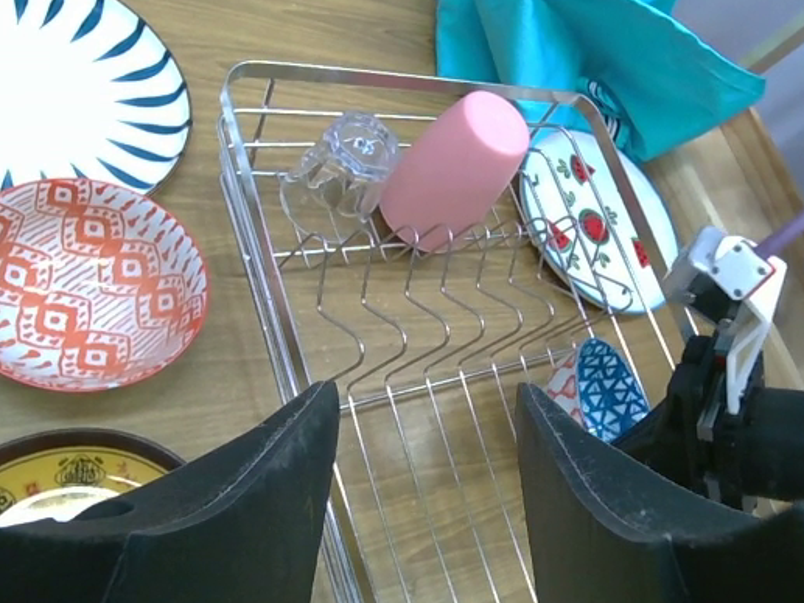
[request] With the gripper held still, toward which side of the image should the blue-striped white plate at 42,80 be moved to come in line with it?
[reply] right
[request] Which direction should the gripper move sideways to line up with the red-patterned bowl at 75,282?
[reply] left
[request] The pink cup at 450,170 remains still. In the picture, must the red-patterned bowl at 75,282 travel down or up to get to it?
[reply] up
